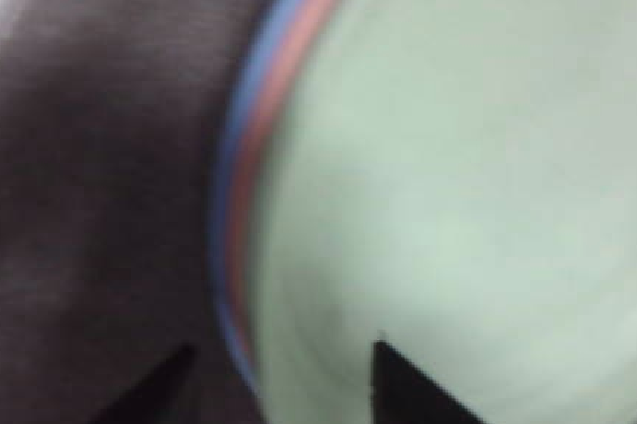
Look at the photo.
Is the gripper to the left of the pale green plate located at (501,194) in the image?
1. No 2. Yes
2
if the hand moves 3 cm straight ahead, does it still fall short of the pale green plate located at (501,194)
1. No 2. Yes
2
